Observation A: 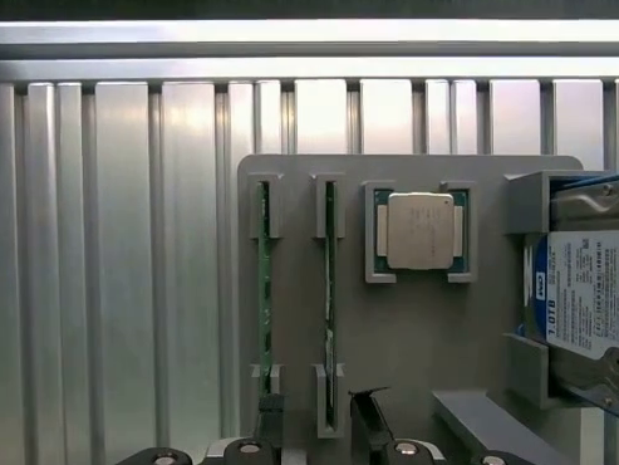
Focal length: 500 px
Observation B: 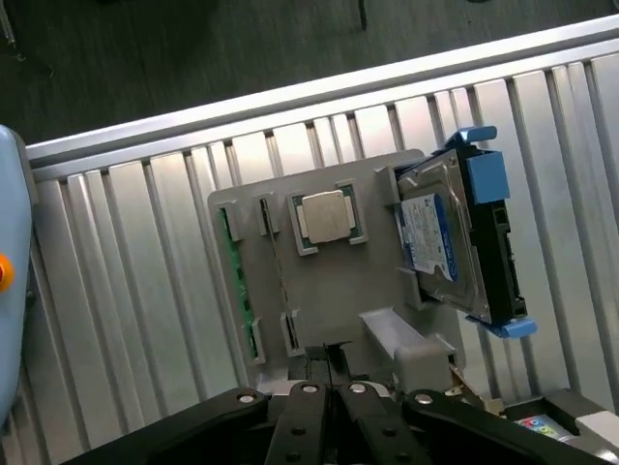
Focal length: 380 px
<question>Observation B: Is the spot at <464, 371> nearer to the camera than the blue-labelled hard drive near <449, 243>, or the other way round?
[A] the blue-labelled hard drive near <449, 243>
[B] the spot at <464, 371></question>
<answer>[A]</answer>
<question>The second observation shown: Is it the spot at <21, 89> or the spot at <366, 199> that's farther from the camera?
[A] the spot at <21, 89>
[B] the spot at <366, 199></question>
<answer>[A]</answer>
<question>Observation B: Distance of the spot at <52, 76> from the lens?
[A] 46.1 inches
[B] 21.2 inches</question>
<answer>[A]</answer>
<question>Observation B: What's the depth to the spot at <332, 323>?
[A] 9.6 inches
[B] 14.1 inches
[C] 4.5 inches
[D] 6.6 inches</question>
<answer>[B]</answer>
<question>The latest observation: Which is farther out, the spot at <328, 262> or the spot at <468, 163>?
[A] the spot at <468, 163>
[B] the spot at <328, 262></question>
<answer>[B]</answer>
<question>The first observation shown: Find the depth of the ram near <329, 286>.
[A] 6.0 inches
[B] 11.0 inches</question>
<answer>[B]</answer>
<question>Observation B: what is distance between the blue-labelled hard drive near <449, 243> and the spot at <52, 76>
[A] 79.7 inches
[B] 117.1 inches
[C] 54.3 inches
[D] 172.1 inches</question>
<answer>[C]</answer>
